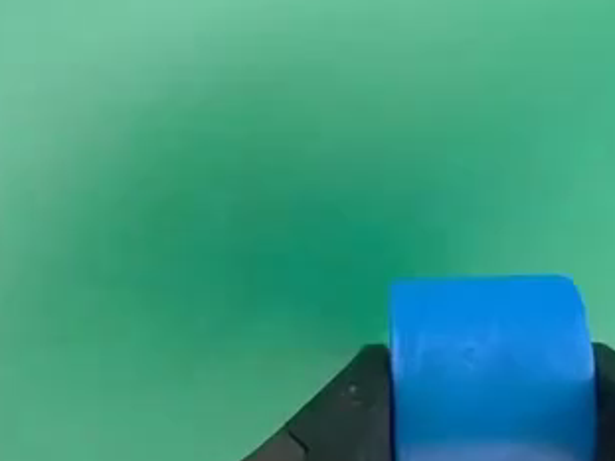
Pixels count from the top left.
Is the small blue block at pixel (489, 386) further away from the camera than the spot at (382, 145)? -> Nope
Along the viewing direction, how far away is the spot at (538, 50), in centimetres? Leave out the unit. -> 13.6
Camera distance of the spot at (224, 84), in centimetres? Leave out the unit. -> 12.9
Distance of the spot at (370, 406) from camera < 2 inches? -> Nope
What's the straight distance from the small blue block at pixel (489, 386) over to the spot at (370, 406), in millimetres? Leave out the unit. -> 17
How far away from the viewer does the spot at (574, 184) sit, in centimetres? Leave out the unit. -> 14.4
